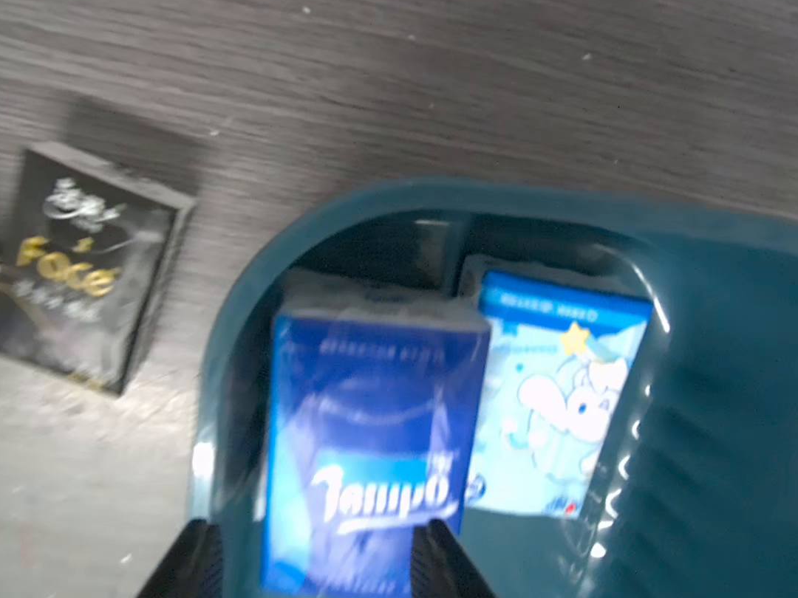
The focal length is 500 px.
<question>To start with the leftmost of the two items in the image, which should the arm pick up, the blue Tempo packet at (372, 426) or the light blue cartoon packet at (556, 396)?</question>
<answer>the blue Tempo packet</answer>
<question>Gripper's trailing side when heading for the light blue cartoon packet at (556, 396), camera view: right or left?</question>
<answer>left</answer>
<question>Which way should the gripper drift, left or right, to steer clear of the dark teal storage box at (793, 426)?</question>
<answer>left</answer>
